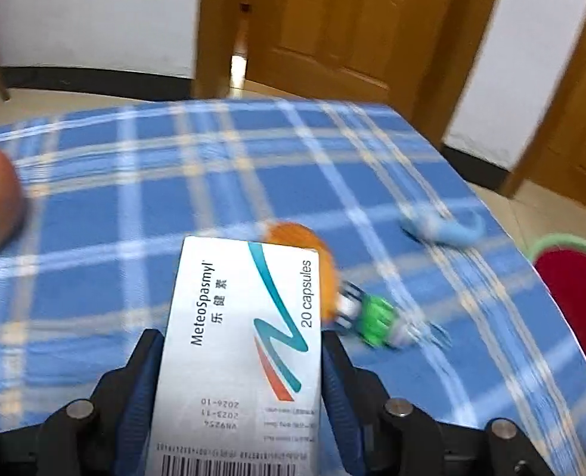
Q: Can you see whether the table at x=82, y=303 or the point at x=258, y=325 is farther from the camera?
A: table at x=82, y=303
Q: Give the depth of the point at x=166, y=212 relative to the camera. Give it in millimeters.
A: 221
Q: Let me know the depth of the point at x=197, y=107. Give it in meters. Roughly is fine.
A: 0.31
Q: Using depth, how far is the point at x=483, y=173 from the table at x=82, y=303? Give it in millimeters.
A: 1545
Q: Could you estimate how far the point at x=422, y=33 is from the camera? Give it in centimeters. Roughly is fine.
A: 122
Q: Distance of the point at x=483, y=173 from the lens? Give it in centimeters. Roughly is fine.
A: 137
